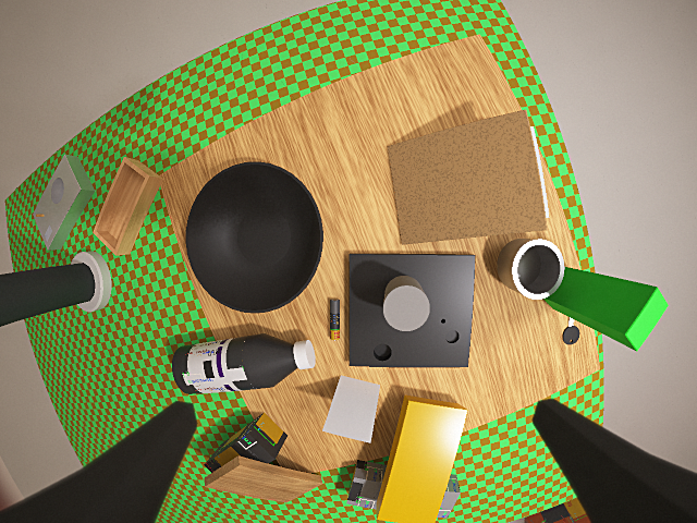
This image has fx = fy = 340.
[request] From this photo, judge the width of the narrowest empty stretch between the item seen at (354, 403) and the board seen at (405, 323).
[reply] 1.9 centimetres
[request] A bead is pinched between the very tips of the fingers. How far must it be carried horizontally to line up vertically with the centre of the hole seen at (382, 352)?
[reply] 7.2 centimetres
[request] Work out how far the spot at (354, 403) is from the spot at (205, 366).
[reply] 16.4 centimetres
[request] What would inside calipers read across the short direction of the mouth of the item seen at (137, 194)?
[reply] 4.7 centimetres
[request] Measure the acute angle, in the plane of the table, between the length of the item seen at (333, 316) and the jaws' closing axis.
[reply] 89°
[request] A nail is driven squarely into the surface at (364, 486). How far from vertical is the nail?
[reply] 0°
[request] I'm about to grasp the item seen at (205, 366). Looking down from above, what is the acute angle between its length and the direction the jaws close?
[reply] 15°
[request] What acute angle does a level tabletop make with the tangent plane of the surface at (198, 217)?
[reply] 62°
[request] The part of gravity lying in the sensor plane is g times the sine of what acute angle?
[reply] 9°
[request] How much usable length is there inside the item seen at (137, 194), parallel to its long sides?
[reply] 10.3 centimetres
